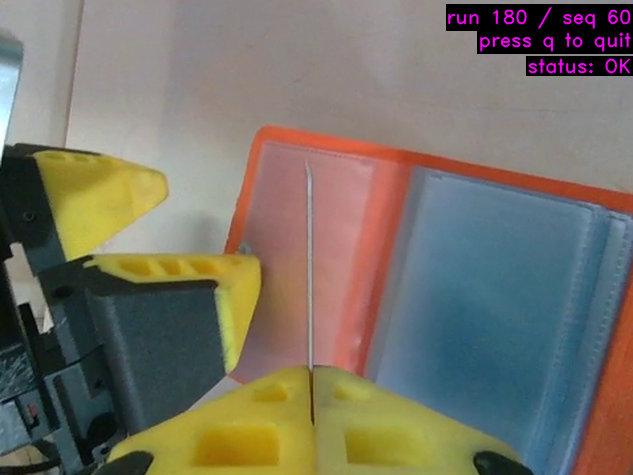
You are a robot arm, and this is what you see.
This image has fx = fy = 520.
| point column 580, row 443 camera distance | 0.132 m |
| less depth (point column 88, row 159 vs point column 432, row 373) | Point column 432, row 373 |
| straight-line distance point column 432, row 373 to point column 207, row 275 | 0.077 m |
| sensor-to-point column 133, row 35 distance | 0.418 m |
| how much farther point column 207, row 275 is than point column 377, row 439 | 0.097 m |
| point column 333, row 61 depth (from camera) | 0.218 m |
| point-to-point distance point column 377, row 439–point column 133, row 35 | 0.427 m |
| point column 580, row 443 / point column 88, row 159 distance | 0.232 m |
